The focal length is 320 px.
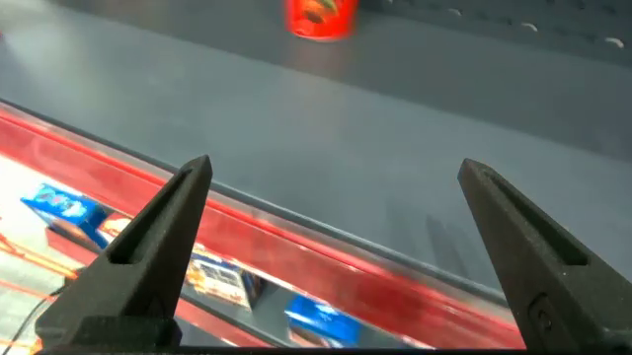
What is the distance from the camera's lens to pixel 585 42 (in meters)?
0.320

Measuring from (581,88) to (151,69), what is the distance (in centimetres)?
35.2

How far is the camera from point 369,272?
17.2cm

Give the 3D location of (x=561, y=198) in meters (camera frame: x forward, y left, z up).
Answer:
(0.200, -0.152, -0.014)

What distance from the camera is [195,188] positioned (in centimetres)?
10.6

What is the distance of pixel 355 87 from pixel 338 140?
64 millimetres

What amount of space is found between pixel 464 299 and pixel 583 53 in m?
0.290

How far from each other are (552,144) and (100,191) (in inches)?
12.66

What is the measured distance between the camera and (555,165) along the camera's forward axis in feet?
0.710

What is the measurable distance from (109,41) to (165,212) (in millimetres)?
258

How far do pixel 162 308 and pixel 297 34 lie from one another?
28.9cm

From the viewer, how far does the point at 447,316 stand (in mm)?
166

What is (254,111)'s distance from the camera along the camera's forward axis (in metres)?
0.239

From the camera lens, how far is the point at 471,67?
0.286 m

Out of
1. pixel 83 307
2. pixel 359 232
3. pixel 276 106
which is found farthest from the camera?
pixel 276 106

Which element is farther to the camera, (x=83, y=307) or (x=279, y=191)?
(x=279, y=191)

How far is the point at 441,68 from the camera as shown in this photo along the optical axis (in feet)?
0.930

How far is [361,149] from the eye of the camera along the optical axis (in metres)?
0.222

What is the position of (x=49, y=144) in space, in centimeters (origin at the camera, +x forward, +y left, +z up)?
(22.4, 18.0, 2.2)

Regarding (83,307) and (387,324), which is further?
(387,324)

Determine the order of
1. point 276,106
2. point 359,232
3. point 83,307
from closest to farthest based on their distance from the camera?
point 83,307
point 359,232
point 276,106

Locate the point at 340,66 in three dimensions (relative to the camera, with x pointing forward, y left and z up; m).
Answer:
(0.282, -0.023, 0.095)
